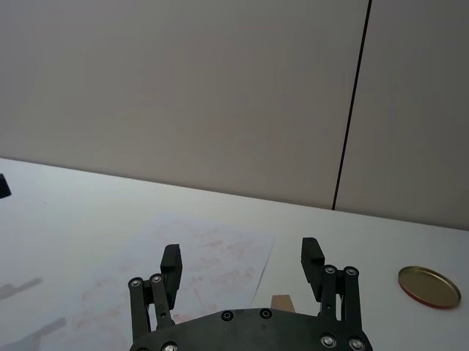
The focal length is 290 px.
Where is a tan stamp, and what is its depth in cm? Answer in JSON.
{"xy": [283, 301], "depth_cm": 28.7}
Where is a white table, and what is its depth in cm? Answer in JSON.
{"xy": [67, 205], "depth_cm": 52.1}
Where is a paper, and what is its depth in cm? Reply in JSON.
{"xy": [212, 241], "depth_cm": 43.7}
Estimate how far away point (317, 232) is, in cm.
46.6
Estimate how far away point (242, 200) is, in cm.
54.7
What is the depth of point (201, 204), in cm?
53.2
